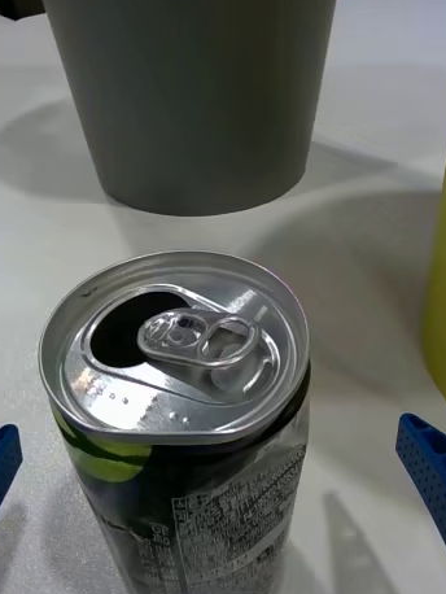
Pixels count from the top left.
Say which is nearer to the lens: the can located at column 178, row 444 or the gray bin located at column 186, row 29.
the can

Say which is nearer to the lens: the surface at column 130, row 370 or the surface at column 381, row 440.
the surface at column 130, row 370

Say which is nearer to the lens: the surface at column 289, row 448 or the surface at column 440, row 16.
the surface at column 289, row 448

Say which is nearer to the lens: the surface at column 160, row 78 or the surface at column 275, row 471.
the surface at column 275, row 471

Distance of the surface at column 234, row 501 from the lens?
3.8 in

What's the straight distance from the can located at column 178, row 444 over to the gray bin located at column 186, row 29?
9.0 in

